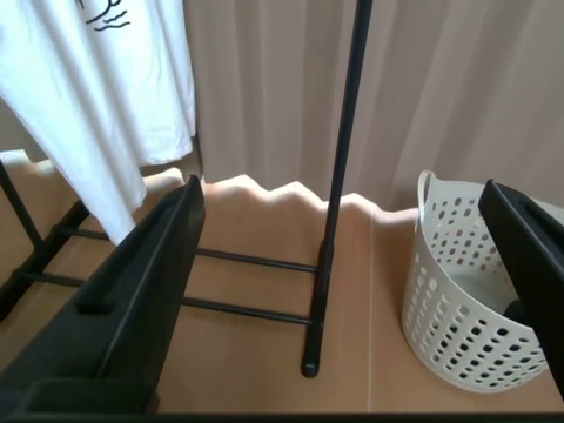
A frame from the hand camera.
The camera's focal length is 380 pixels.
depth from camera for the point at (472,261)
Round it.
It's roughly 98 cm from the lens.
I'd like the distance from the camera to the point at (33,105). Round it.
I'd estimate 56 cm.
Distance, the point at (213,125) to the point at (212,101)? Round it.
8 cm or so.
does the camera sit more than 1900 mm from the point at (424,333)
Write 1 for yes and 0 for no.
0
